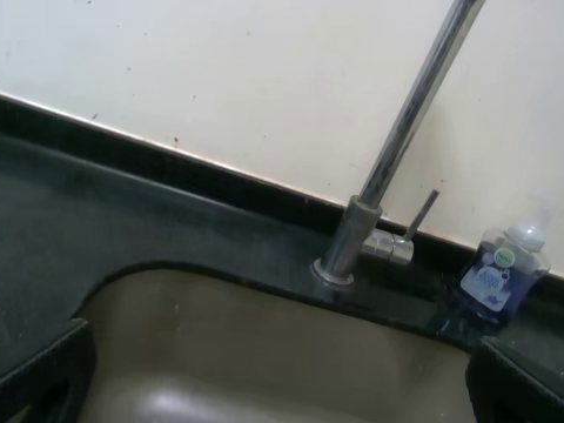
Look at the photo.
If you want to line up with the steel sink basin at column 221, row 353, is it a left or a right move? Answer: left
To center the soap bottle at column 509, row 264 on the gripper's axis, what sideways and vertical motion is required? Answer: 254 millimetres right and 181 millimetres down
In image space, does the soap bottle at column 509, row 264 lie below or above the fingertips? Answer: above
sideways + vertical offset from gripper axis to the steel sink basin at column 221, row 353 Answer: 68 millimetres left and 243 millimetres down
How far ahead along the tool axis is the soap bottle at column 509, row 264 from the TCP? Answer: 293 millimetres
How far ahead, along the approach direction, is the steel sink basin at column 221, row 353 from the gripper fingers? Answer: 217 millimetres
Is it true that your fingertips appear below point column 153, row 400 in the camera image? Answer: no
